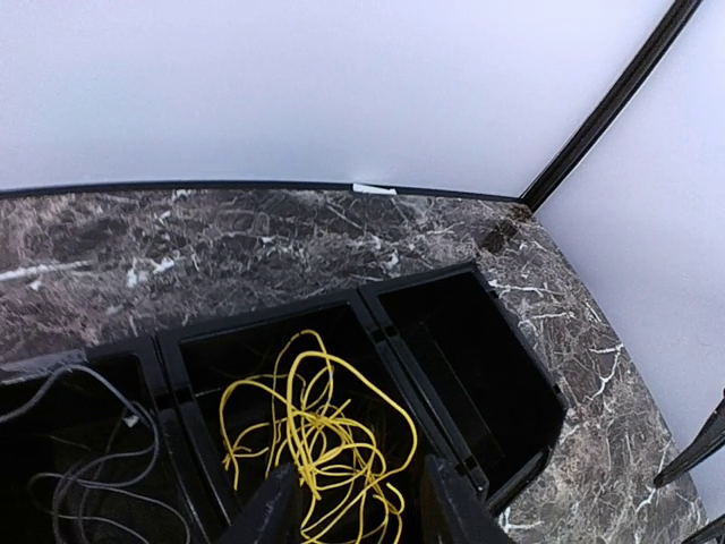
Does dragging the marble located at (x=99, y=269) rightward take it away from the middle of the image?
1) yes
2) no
2
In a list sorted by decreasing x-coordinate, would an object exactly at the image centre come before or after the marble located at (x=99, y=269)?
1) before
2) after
1
